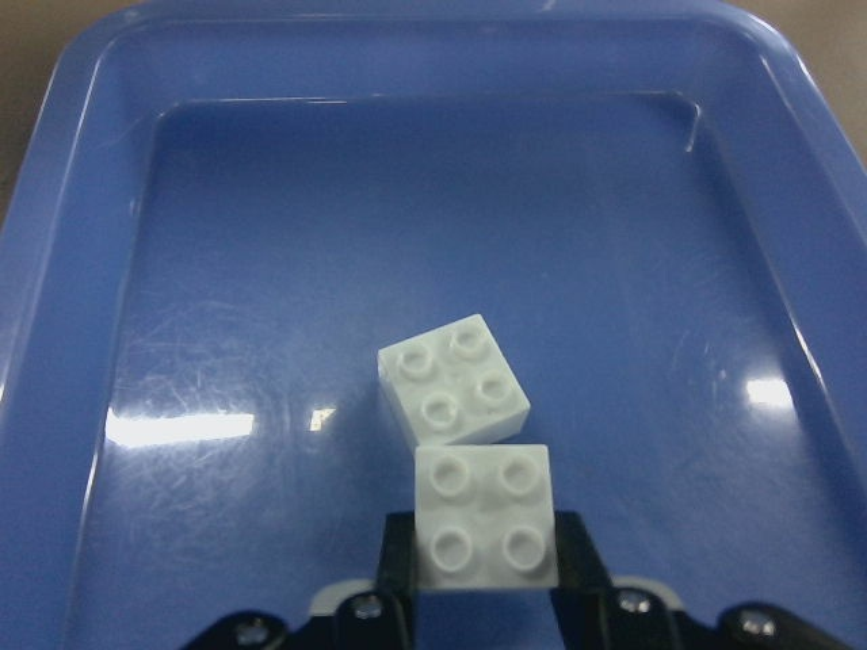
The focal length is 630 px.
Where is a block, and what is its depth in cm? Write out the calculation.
Pixel: (482, 494)
Opposite edges: (484, 445), (486, 587)
Size in the image = sqrt((486 - 484)^2 + (587 - 445)^2) = 142 px
Physical size: about 3.1 cm
Distance = focal length * physical size / size in the image = 630 * 3.1 / 142 = 13.8 cm
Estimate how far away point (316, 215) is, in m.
0.222
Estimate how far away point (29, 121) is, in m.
0.240
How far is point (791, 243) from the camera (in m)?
0.214
